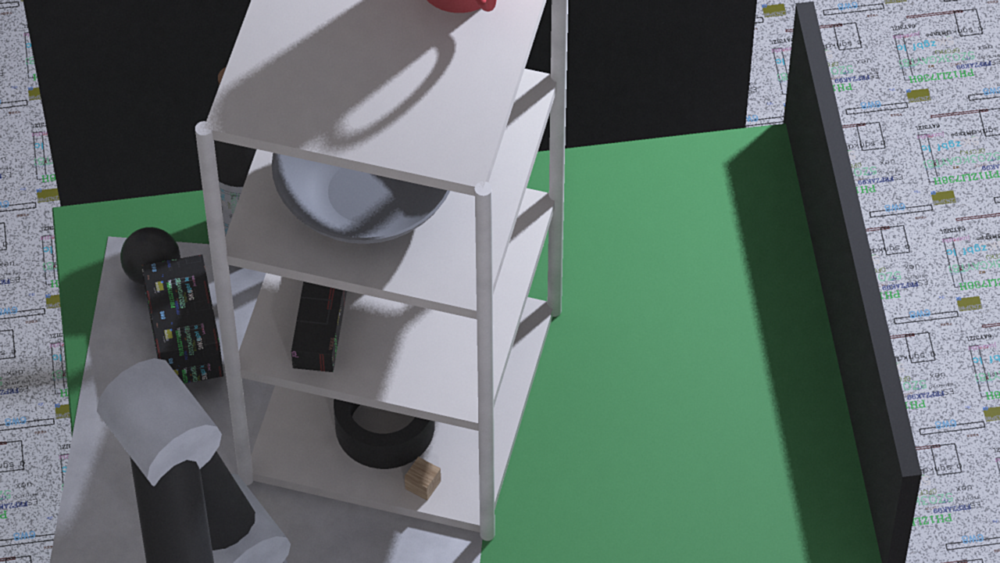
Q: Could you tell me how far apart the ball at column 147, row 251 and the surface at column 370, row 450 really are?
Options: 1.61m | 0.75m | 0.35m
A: 0.35m
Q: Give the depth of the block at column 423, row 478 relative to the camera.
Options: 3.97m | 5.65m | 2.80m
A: 3.97m
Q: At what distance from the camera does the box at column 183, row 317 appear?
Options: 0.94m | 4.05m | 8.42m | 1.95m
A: 4.05m
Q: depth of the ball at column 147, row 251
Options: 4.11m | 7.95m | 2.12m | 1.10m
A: 4.11m
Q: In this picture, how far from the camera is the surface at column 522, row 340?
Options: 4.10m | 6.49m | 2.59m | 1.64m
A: 4.10m
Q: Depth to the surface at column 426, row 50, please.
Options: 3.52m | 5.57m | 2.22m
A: 3.52m
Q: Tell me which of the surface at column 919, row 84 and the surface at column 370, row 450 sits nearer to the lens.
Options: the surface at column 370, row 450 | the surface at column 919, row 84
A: the surface at column 370, row 450
